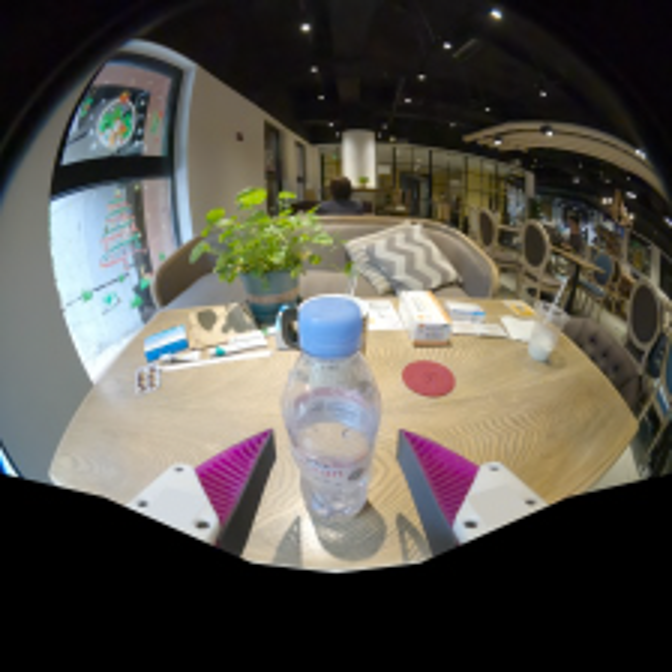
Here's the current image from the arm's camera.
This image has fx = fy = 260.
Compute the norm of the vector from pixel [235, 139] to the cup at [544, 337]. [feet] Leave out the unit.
9.7

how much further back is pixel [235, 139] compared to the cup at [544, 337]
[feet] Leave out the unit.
5.1

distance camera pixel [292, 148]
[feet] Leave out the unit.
13.4

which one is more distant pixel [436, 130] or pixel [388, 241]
pixel [436, 130]

